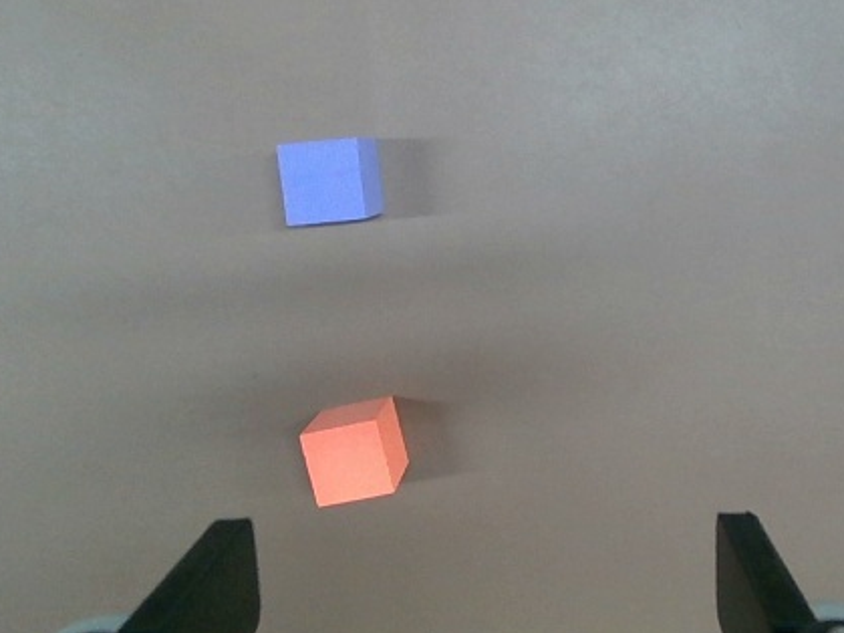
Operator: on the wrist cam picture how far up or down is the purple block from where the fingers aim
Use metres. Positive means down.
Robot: -0.058
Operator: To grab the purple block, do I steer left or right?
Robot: left
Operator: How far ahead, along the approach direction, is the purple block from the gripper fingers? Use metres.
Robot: 0.417
